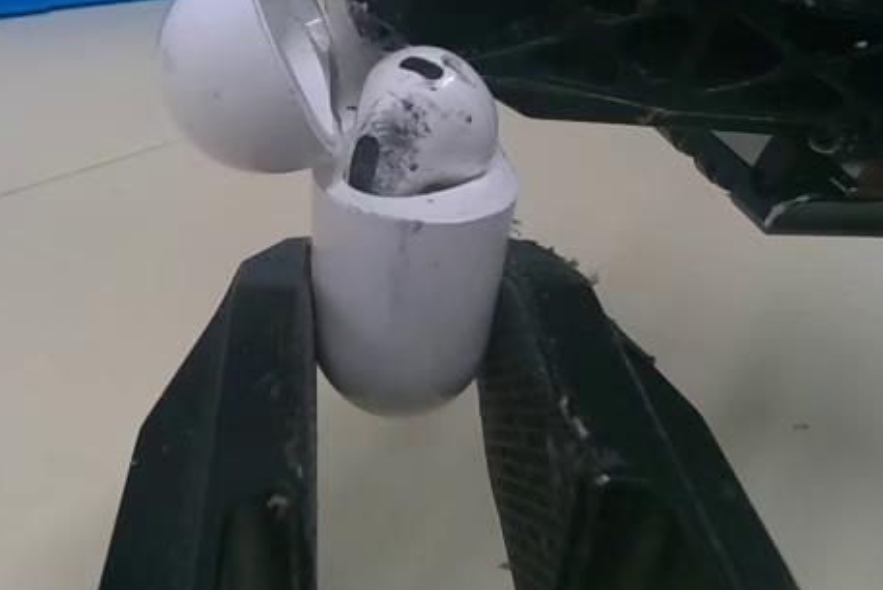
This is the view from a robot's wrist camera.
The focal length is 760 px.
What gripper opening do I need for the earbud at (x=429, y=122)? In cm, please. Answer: 1.3 cm
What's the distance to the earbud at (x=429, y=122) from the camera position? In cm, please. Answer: 6.8 cm
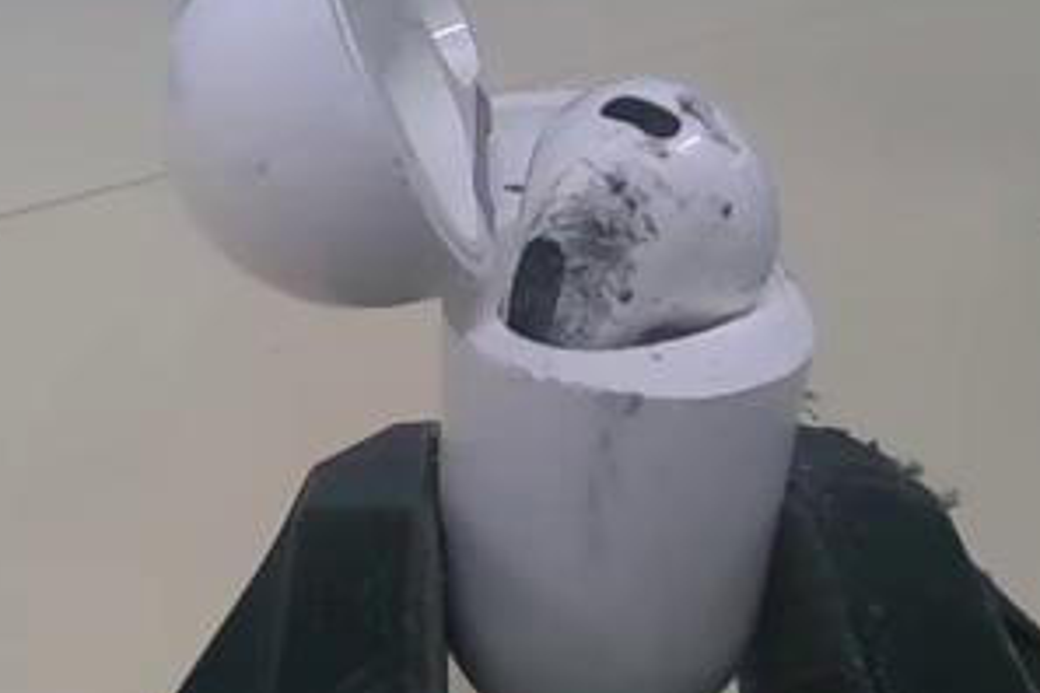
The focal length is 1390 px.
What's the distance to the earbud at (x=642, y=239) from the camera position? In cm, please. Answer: 6.9 cm
